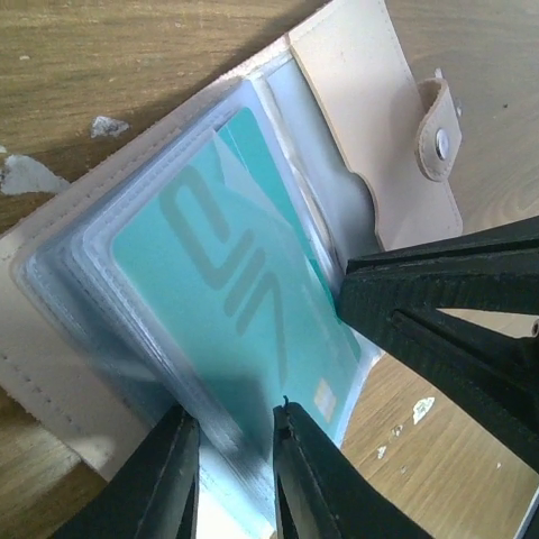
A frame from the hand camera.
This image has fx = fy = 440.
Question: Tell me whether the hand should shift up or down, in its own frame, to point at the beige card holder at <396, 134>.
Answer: up

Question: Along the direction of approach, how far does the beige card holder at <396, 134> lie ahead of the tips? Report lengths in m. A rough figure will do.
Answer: approx. 0.08 meters

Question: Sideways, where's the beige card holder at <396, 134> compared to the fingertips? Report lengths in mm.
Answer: right by 54 millimeters

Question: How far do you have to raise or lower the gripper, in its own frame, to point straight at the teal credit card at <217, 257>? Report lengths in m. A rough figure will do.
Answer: up by 0.04 meters

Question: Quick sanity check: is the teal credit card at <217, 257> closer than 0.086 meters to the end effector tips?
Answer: yes

